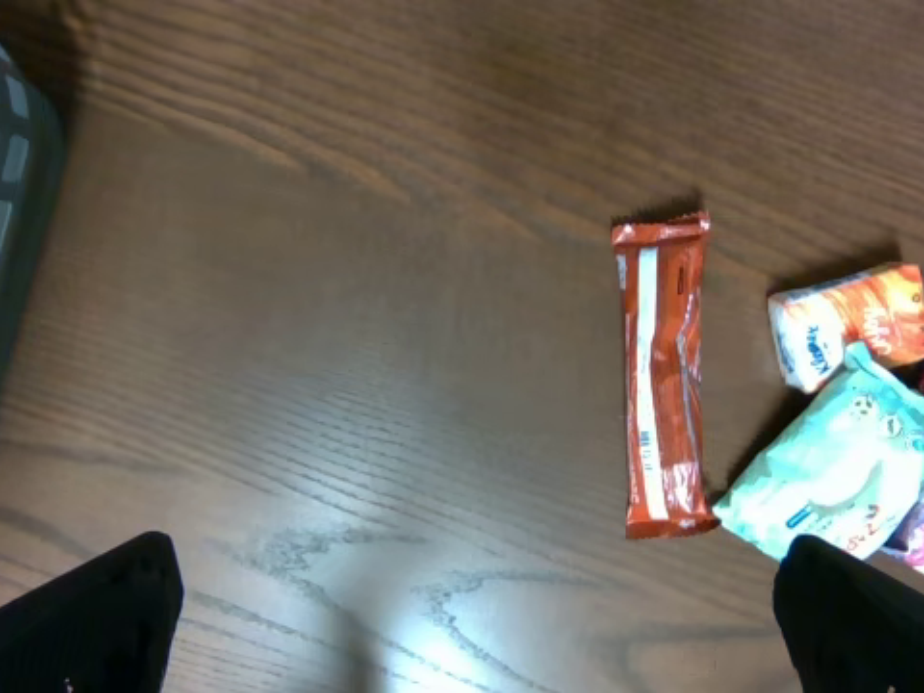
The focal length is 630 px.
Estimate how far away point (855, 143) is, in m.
0.35
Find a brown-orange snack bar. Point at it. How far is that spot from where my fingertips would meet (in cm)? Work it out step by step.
Where the fingertips would meet: at (468, 569), depth: about 9.5 cm
Brown-orange snack bar: at (661, 249), depth: about 33.6 cm
Ahead = object depth - fingertip depth = 33.6 - 9.5 = 24.1 cm
Right of the fingertips: about 10.1 cm
Down from the fingertips: about -8.7 cm
Distance = sqrt(ahead^2 + right^2 + down^2) = sqrt(24.1^2 + 10.1^2 + (-8.7)^2) = 27.5 cm
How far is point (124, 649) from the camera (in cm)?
8.3
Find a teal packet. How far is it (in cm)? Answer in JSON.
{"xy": [828, 487], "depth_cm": 32.5}
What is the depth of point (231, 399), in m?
0.35
